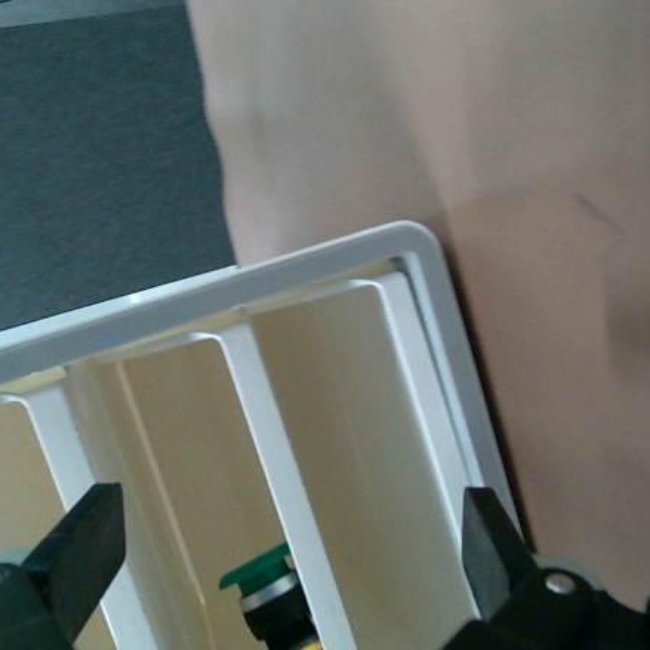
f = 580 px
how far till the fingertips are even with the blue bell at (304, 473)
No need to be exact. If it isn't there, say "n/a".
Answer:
n/a
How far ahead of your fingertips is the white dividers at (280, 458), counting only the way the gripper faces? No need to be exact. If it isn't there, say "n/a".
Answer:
roughly 5 centimeters
